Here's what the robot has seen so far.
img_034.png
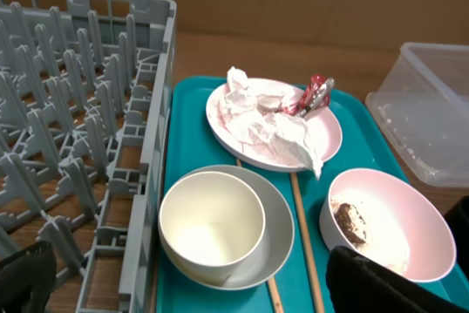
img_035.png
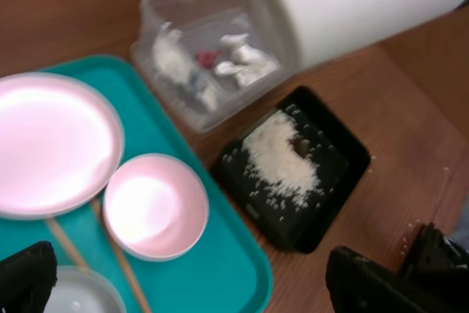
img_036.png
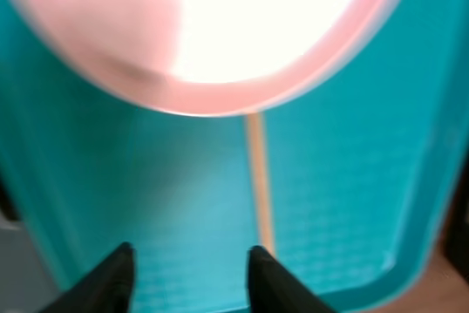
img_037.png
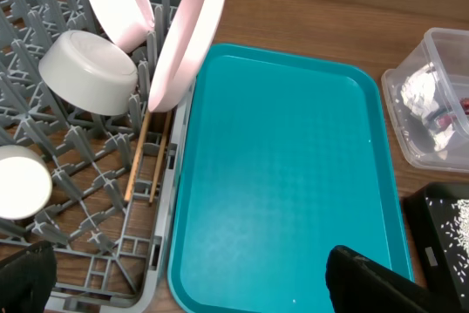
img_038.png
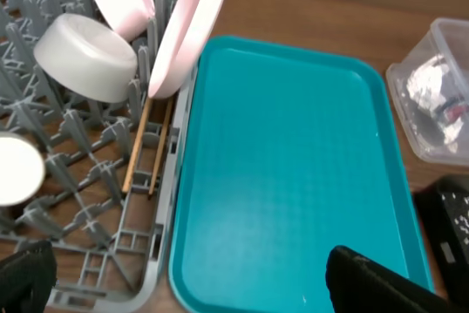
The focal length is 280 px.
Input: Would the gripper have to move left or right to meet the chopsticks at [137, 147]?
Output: Left
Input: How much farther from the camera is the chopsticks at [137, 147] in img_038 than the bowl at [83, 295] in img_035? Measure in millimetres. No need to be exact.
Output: 67mm
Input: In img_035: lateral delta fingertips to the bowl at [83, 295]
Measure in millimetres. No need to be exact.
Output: Left: 105mm
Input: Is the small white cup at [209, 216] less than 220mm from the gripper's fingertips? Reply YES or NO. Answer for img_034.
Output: YES
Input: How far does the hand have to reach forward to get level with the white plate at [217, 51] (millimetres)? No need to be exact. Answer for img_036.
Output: 95mm
